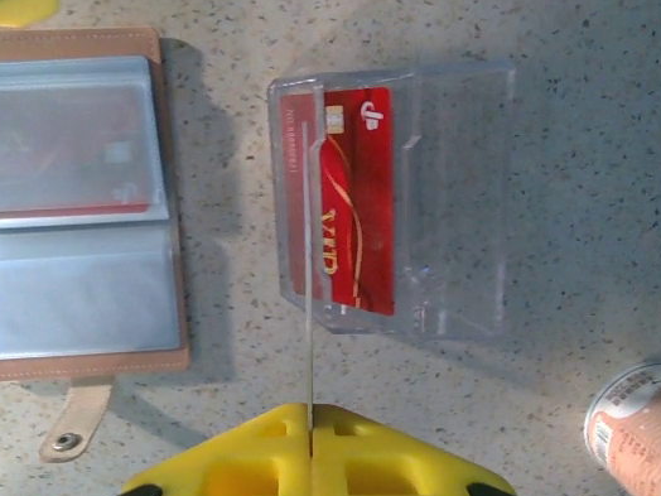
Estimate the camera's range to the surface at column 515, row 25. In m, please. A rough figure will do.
around 0.23 m
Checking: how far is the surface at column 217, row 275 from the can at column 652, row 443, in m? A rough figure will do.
around 0.23 m
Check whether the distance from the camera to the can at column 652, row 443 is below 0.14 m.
no
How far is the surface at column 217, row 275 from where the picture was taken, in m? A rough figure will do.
around 0.24 m
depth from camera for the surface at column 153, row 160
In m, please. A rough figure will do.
around 0.21 m
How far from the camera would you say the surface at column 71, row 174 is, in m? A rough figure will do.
around 0.21 m
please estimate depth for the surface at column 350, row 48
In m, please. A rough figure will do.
around 0.22 m
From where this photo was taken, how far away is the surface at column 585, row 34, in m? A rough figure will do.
around 0.23 m
